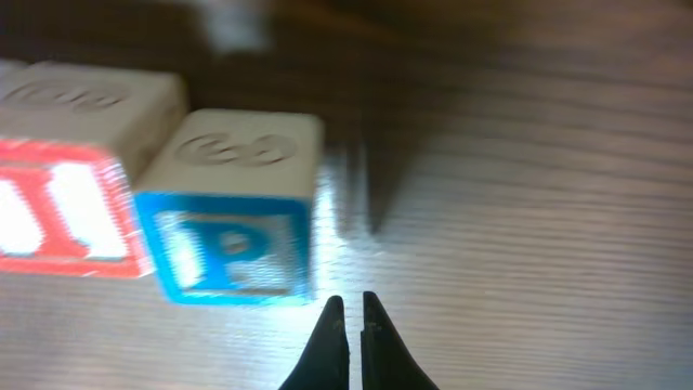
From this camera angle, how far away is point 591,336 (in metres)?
0.14

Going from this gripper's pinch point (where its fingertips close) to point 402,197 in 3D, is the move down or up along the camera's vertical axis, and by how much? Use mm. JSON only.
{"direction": "up", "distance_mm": 34}

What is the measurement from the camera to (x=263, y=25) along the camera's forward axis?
0.07 m

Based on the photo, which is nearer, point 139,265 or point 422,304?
point 139,265

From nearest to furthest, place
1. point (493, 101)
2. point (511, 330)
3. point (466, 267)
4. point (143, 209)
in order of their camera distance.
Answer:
point (143, 209) → point (493, 101) → point (466, 267) → point (511, 330)

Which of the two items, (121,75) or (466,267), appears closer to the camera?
(121,75)

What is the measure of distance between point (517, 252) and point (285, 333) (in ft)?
0.29

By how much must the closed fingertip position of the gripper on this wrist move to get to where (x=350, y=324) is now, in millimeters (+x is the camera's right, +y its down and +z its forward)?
(3, 15, 39)

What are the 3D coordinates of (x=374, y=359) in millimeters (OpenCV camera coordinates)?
(5, 29, 62)

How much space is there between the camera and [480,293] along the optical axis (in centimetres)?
12.3

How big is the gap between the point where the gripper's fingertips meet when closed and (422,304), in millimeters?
43

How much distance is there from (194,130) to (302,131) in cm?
2.2

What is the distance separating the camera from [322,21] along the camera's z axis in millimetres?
69

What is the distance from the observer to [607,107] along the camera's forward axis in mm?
81

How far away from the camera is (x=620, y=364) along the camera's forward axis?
6.16 inches

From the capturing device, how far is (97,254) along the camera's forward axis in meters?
0.06

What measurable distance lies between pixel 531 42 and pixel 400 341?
2.60 inches

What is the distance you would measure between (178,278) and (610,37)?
0.10 meters

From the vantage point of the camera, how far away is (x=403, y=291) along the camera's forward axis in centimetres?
12.1

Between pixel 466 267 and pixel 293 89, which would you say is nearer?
pixel 293 89

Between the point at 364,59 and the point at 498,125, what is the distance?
0.118 feet

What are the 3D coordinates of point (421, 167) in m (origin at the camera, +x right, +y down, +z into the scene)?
(0.020, -0.007, 0.090)

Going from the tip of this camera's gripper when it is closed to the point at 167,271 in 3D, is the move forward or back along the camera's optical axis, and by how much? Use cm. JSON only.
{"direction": "back", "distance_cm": 2.8}

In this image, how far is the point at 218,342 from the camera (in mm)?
139

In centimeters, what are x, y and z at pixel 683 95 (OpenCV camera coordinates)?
(7.8, -2.2, 7.9)

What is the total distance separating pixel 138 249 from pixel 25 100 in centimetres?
3.1

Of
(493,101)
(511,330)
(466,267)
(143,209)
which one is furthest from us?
(511,330)
